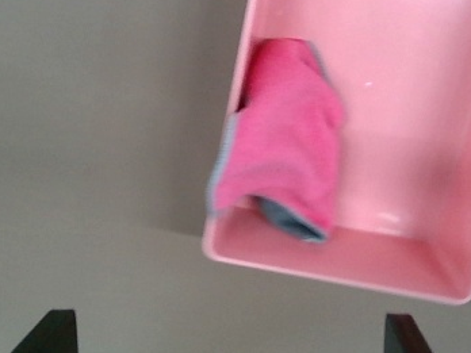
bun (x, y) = Not in view
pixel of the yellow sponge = Not found
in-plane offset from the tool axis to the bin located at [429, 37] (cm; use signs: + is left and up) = [-17, 11]
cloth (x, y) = [286, 146]
